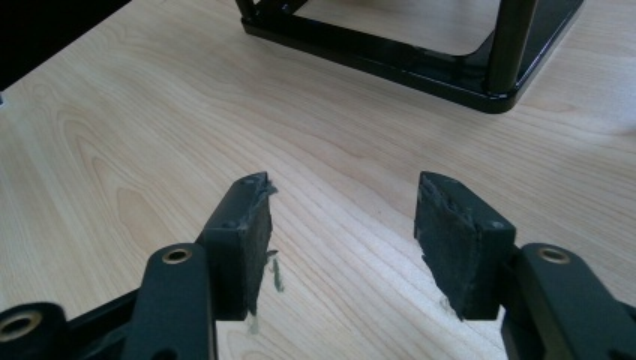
Input: Locate the table with one point.
Output: 341,216
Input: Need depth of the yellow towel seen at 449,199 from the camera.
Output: not found
